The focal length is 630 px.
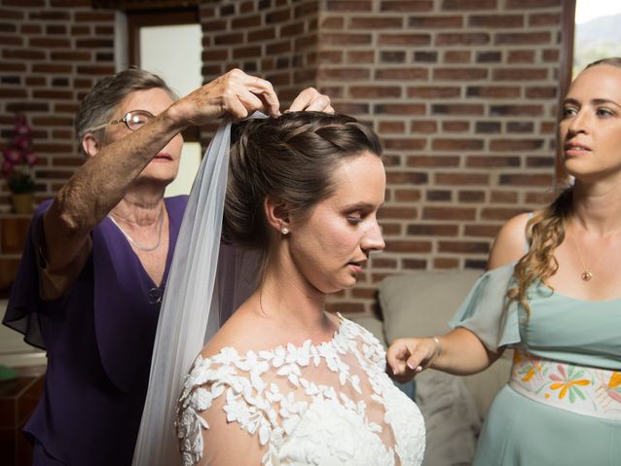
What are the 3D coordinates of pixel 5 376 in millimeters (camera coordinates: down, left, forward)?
(731, 1558, 3234)

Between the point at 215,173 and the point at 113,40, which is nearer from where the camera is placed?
the point at 215,173

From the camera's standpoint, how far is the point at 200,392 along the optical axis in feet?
3.68

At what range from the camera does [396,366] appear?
1.54 m

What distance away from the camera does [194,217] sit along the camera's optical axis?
1353 millimetres

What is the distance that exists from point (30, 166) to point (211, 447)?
3.41 m

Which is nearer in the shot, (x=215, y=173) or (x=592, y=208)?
(x=215, y=173)

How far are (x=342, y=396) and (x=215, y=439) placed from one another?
293 millimetres

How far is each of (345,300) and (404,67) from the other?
128 cm

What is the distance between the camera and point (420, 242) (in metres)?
3.40

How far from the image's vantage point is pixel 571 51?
3.25m

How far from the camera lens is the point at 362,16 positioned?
326cm

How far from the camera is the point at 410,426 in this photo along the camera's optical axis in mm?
1381

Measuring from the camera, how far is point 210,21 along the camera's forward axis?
152 inches

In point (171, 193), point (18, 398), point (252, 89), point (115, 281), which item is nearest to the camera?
point (252, 89)

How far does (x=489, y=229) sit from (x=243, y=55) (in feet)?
5.69

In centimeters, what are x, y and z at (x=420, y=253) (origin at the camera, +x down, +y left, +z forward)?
(11, -60, 341)

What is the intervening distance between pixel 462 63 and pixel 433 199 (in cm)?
71

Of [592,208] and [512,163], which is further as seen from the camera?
[512,163]

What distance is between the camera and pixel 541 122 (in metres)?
3.26

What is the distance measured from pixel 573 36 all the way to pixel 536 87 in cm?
33

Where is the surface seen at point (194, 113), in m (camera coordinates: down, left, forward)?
(-0.23, 0.23, 1.23)

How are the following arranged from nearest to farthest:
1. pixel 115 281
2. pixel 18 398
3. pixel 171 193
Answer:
pixel 115 281 < pixel 18 398 < pixel 171 193
